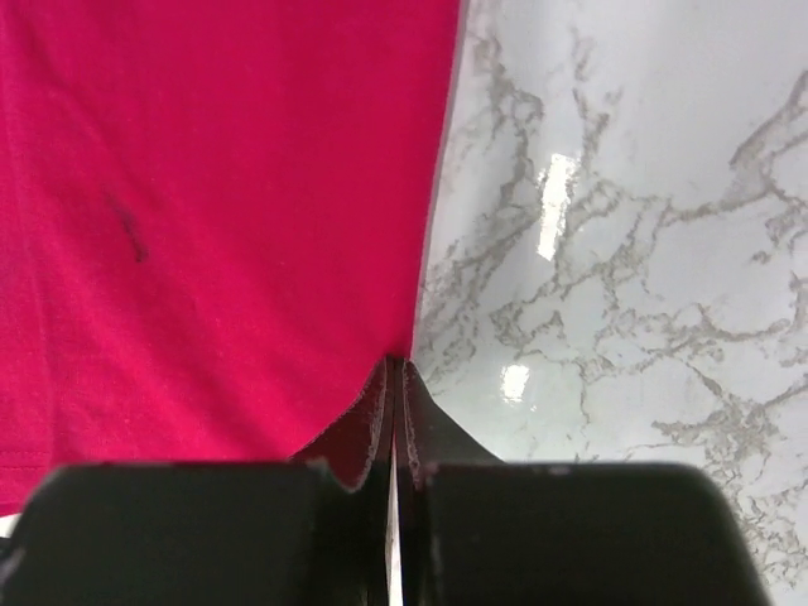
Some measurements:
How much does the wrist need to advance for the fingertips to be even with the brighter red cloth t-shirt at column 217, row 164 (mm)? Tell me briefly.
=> The brighter red cloth t-shirt is 35 mm ahead.
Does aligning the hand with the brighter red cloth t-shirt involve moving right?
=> No.
